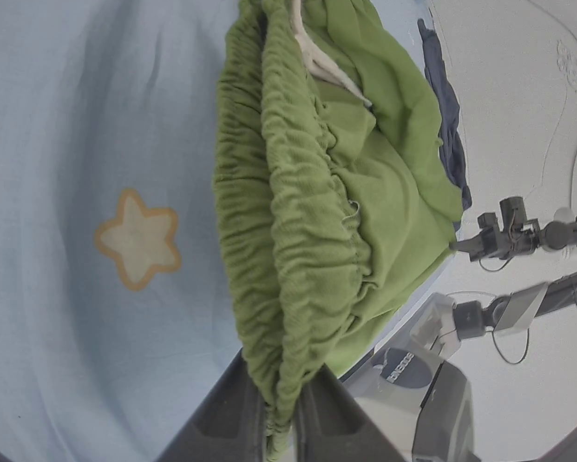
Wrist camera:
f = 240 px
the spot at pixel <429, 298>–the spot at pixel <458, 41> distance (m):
1.102
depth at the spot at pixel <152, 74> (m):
0.086
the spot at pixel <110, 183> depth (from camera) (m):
0.078
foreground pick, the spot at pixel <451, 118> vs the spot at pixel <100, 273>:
spot at pixel <100, 273>
